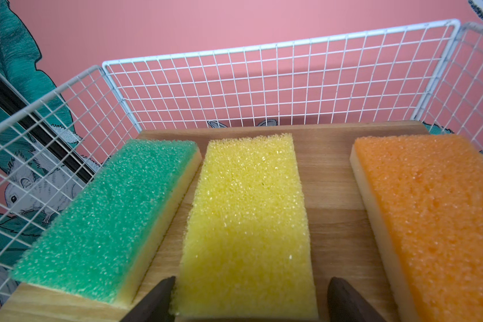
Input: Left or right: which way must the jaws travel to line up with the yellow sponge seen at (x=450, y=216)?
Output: Right.
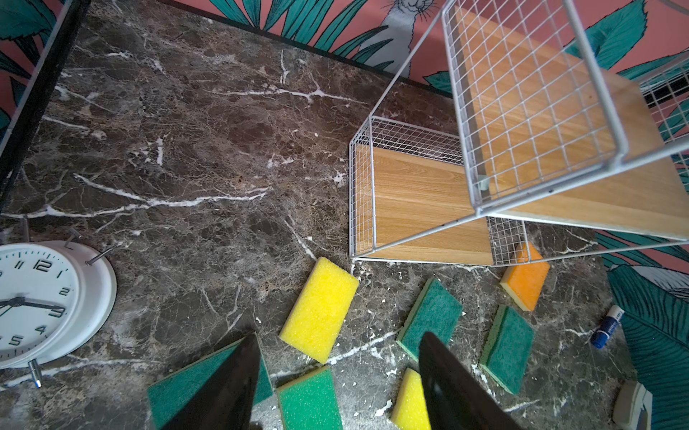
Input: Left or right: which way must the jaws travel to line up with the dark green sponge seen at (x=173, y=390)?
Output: Left.
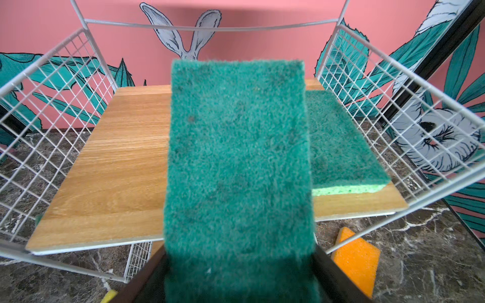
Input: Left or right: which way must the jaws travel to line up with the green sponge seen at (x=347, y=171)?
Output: Right.
